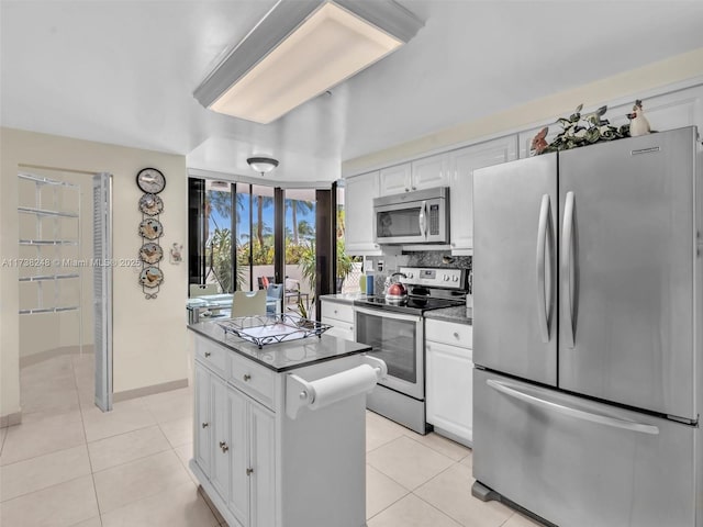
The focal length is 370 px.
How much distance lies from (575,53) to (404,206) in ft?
5.37

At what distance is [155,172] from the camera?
3637mm

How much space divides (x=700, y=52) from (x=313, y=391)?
98.3 inches

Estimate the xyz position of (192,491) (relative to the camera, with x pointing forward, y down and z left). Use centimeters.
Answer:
(217, 133, 92)

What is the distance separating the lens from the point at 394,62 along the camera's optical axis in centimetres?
201

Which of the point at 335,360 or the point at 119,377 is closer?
the point at 335,360

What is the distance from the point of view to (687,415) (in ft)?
4.76

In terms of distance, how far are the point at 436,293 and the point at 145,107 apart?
2.73 meters

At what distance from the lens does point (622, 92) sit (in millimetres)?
2154

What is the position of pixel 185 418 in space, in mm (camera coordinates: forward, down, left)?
(3150, 1313, 1406)

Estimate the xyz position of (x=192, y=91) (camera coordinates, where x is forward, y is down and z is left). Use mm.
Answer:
(2355, -1086, 1003)

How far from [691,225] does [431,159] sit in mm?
2010

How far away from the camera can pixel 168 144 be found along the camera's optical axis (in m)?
3.44

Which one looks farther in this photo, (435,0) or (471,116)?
(471,116)

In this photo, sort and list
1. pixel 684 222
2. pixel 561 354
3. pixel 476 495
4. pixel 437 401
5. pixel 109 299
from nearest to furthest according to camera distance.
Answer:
1. pixel 684 222
2. pixel 561 354
3. pixel 476 495
4. pixel 437 401
5. pixel 109 299

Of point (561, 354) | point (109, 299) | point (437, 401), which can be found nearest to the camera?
point (561, 354)

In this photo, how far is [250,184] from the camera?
5750 millimetres

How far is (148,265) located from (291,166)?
200 cm

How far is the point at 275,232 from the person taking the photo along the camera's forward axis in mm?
5926

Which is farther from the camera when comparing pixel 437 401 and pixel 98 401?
pixel 98 401

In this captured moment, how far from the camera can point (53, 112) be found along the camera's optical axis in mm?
2676

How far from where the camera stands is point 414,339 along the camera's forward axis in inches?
111

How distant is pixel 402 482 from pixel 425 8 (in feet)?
8.21
